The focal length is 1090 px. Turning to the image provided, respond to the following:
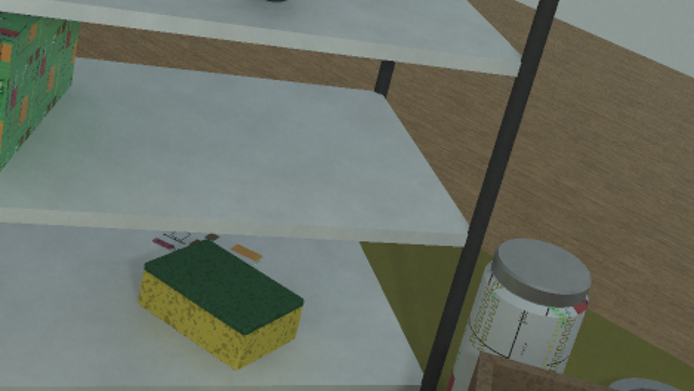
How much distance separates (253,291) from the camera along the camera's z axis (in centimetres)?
87.4

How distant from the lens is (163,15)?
671mm

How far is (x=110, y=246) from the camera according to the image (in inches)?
37.81

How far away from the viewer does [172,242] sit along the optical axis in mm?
987

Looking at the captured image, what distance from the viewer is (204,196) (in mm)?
779

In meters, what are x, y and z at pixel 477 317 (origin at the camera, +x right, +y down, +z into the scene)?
(0.097, 0.091, 0.812)

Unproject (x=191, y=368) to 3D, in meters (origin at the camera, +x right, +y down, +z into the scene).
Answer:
(-0.116, 0.129, 0.837)

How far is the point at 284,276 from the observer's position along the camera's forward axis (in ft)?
3.21

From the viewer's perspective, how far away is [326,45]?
0.71 meters

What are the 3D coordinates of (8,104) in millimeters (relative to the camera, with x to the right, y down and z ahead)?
(-218, -59, 724)

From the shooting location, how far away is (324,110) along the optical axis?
3.161 feet

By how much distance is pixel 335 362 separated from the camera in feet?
2.89
